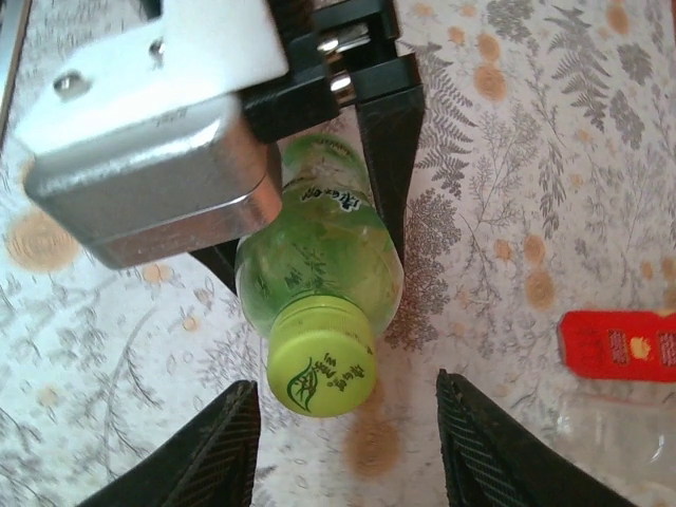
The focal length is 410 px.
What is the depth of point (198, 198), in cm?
7.3
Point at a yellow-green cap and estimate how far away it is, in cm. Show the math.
Position in the image: (320, 356)
Edges: (321, 296), (321, 416)
Span in the image = 416 - 296 = 120 px
Actual span: about 3.2 cm
Distance from the camera = focal length * actual span / span in the image = 410 * 3.2 / 120 = 10.9 cm
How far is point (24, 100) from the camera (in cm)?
26.4
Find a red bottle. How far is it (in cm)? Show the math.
Position in the image: (604, 343)
Edges: (617, 311), (617, 379)
Span in the image = 379 - 311 = 68 px
Actual span: about 5.7 cm
Distance from the camera = focal length * actual span / span in the image = 410 * 5.7 / 68 = 34.4 cm
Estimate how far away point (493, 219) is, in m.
0.39
